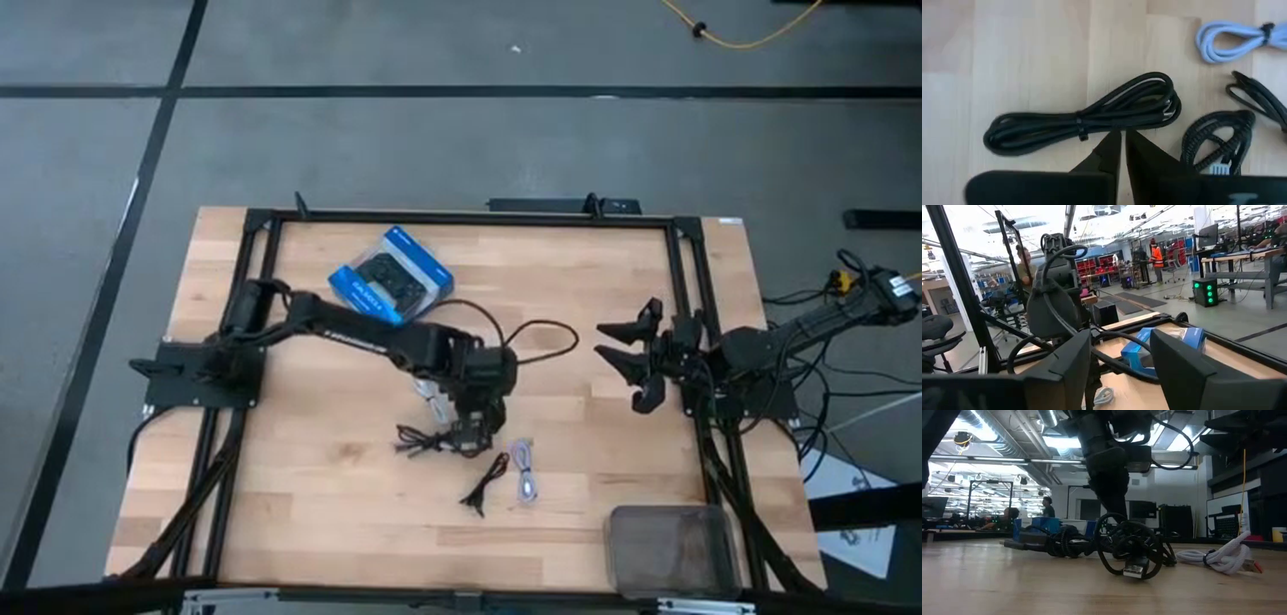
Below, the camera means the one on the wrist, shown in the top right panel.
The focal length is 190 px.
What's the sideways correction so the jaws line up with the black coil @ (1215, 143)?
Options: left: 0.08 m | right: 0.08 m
right: 0.08 m
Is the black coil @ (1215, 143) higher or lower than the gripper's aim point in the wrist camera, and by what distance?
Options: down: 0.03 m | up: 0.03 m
down: 0.03 m
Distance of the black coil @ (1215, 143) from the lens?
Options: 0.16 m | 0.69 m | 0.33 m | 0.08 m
0.16 m
